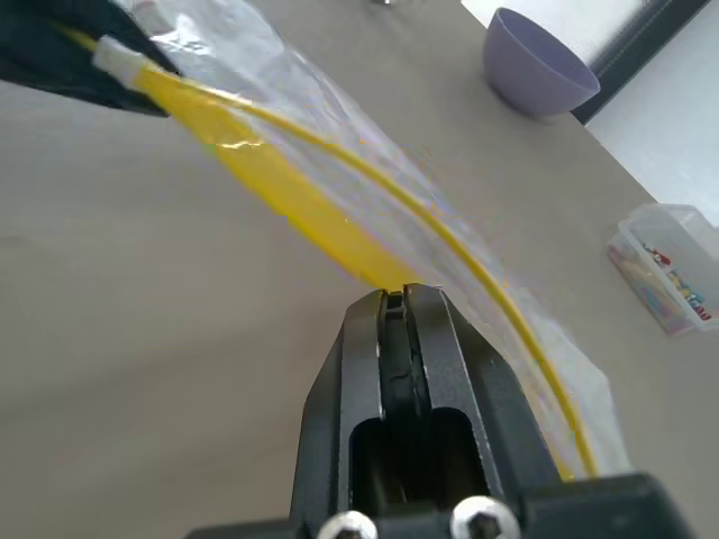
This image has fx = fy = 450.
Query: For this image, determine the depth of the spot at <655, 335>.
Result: 34.1 centimeters.
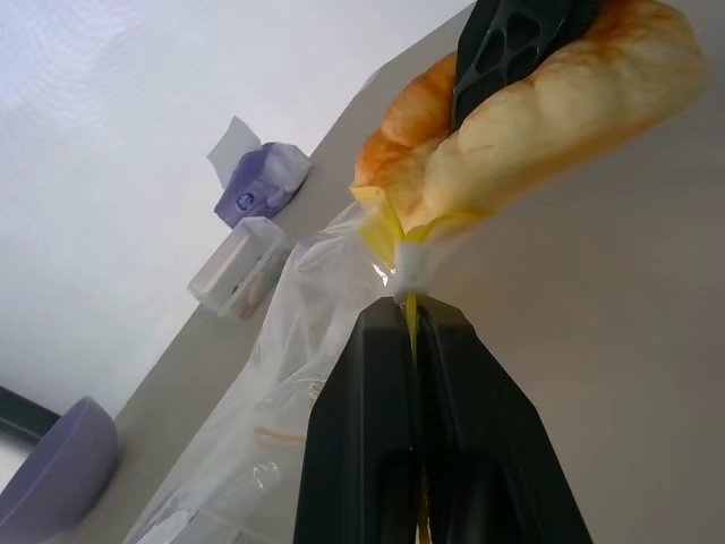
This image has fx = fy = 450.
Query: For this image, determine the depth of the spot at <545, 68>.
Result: 9.1 centimeters.
